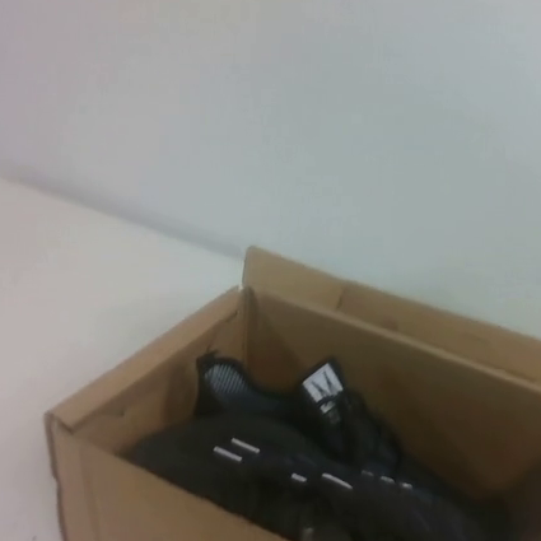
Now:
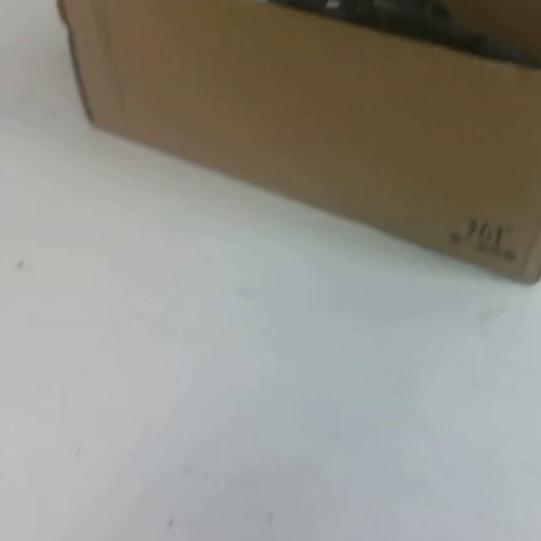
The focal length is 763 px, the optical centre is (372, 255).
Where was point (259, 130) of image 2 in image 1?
out of view
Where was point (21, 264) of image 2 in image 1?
out of view
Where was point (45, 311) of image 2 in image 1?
out of view
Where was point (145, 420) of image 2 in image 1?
out of view
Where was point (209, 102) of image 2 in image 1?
out of view
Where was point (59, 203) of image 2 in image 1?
out of view
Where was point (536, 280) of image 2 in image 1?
out of view
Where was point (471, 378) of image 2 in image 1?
out of view
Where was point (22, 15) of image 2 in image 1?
[16, 401]
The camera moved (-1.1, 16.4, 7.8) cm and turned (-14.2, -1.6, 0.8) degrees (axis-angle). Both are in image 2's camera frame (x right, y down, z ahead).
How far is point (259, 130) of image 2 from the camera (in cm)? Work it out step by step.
Same point in image 1: out of view, so can't triangulate
Estimated depth ≈ 45.1 cm
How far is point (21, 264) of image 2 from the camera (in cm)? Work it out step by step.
Same point in image 1: out of view, so can't triangulate
Estimated depth ≈ 41.7 cm
